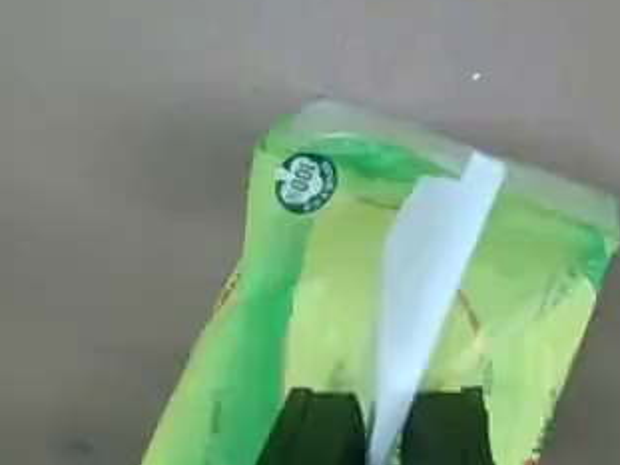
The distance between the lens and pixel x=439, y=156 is 18.4 cm.
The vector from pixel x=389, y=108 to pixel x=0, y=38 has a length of 12.4 cm.
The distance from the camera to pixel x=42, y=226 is 26.2 cm.
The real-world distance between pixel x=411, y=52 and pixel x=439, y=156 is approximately 6.3 cm.
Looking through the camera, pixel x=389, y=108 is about 23.8 cm away.
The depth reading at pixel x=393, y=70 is 23.6 cm.
